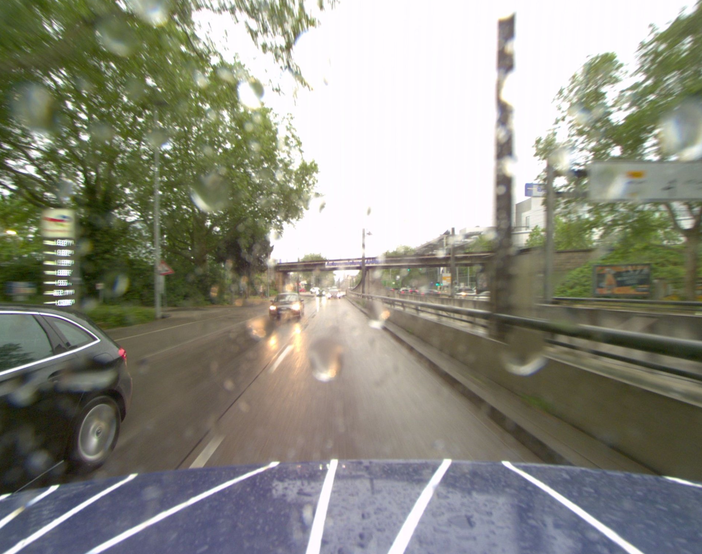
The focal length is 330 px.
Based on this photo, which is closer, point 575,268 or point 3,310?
point 3,310

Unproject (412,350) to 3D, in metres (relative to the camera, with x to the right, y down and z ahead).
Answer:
(1.46, 1.82, 8.17)

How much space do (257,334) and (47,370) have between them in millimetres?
10200

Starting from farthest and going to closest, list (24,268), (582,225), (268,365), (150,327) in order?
(582,225), (24,268), (150,327), (268,365)

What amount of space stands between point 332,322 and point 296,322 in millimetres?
1967

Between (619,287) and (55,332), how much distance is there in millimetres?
38101

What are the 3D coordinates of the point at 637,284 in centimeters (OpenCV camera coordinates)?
(2430, 74, 2997)

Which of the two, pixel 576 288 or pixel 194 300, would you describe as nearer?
pixel 194 300

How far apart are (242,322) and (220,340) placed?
4843 mm

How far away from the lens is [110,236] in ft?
78.5

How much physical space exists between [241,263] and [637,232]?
3908 centimetres

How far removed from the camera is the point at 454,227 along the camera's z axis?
2987 centimetres

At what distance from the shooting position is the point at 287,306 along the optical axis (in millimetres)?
17466

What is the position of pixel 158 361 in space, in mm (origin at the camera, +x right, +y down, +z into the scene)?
(-4590, 2017, 7610)

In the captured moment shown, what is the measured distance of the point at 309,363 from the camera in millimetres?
7481

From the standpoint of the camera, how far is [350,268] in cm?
6679

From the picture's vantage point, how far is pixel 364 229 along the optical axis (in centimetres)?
2953

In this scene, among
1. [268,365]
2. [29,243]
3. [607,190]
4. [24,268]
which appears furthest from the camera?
[29,243]

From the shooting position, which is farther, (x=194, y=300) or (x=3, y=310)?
(x=194, y=300)

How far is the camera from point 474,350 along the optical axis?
5508mm

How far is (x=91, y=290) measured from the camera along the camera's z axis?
23.5 m

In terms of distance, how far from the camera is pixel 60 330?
2.79 m

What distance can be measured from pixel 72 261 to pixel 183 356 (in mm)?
6438
